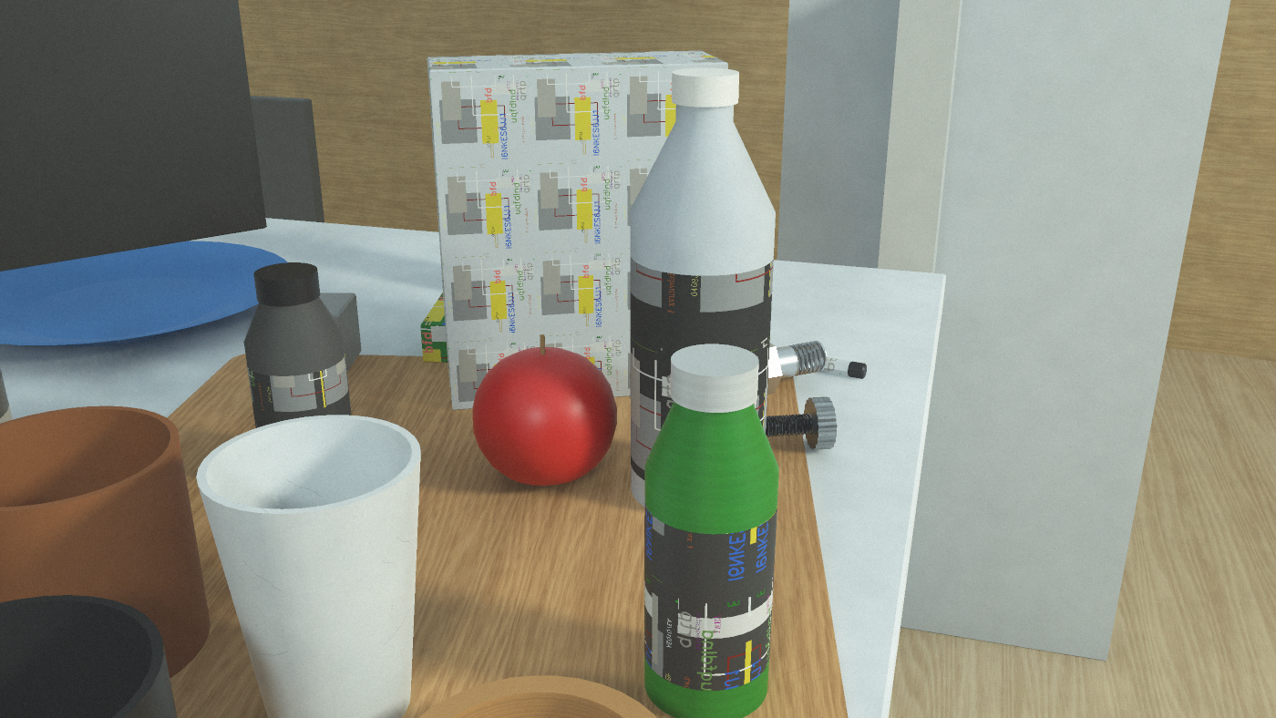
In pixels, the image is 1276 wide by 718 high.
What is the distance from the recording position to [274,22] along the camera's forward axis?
148.36 inches

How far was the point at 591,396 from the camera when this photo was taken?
55.4 cm

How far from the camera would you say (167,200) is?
632 mm

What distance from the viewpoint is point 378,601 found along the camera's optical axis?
379 mm

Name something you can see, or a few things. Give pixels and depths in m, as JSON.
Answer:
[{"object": "bottle", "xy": [710, 540], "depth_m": 0.382}, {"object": "box", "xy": [543, 200], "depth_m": 0.631}]

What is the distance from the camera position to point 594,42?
3.368m

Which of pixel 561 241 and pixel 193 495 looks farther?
pixel 561 241

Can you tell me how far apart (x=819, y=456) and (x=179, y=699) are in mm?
343

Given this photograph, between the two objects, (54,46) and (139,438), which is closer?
(139,438)

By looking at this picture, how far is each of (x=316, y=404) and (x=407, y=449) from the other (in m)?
0.173

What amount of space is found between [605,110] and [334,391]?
21.2 cm

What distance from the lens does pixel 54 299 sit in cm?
85.2

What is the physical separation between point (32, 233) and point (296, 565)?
343 millimetres

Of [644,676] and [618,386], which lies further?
[618,386]

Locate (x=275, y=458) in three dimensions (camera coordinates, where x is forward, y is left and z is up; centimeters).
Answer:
(41.1, 13.3, -3.7)

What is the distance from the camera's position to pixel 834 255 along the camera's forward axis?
1.668 metres

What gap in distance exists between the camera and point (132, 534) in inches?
16.03

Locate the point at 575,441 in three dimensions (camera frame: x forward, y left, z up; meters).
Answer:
(0.548, 0.030, -0.040)
